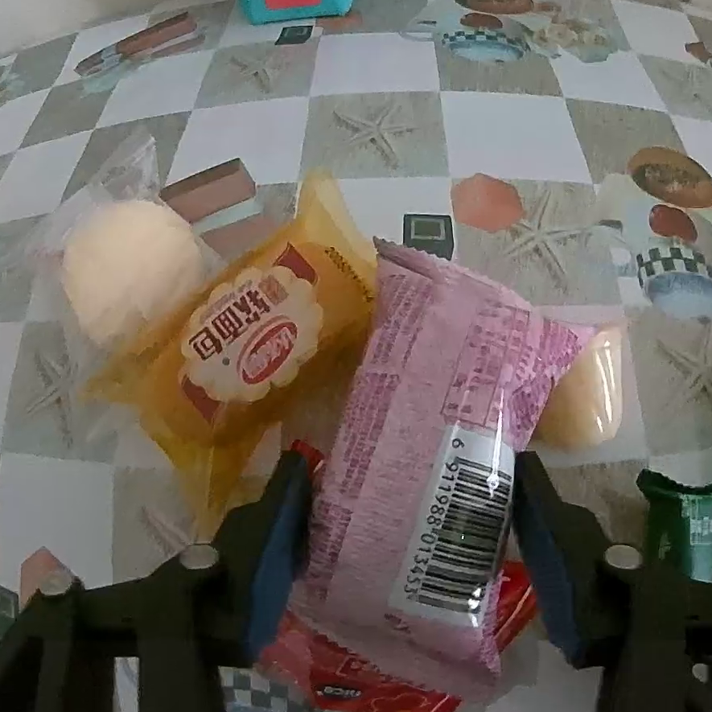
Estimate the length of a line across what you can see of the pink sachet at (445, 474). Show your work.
True size: about 3.9 cm
Edges: (333, 444), (512, 493)
Size in the image = sqrt((512 - 333)^2 + (493 - 444)^2) = 186 px
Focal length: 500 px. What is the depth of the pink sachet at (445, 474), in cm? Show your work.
Depth = focal length * true size / size in the image = 500 * 3.9 / 186 = 10.5 cm
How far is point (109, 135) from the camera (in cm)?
22.3
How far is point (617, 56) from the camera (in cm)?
25.1
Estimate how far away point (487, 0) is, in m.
0.27
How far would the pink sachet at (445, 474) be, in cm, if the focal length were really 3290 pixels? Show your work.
Depth = focal length * true size / size in the image = 3290 * 3.9 / 186 = 69.0 cm
